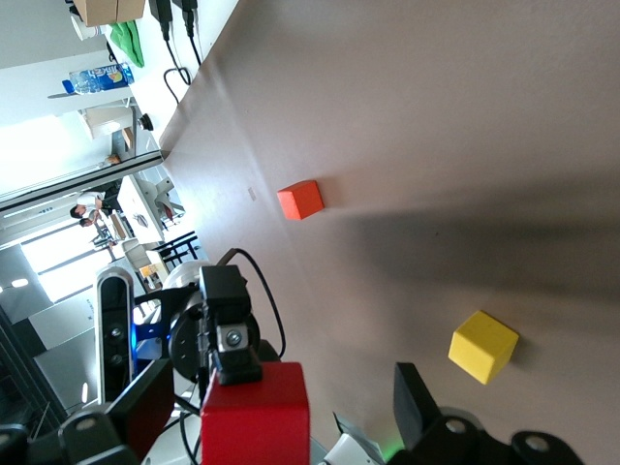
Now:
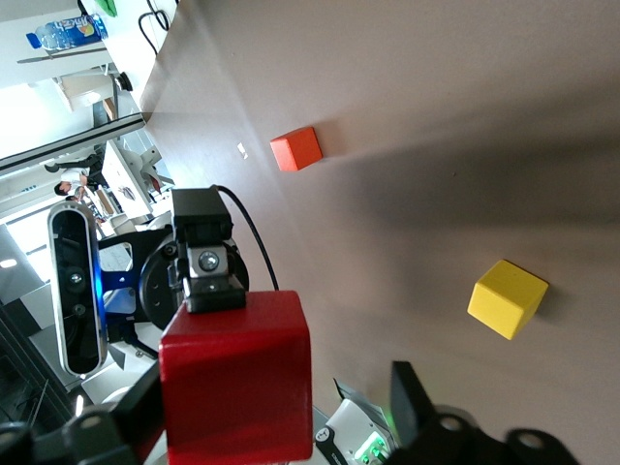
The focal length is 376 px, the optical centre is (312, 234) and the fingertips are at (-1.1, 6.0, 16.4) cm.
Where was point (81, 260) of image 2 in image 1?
[121, 317]
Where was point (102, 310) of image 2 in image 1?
[135, 358]
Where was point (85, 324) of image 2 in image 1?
[122, 372]
